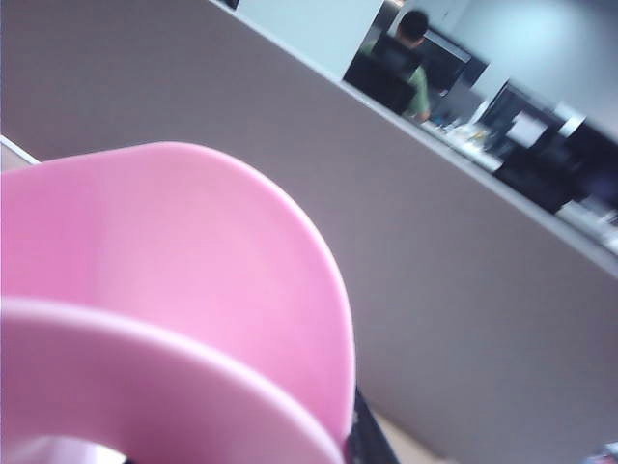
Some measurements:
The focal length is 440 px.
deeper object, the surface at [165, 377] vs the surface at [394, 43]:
the surface at [394, 43]
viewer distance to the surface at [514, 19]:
4.12m
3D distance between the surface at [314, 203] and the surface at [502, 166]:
2.82m
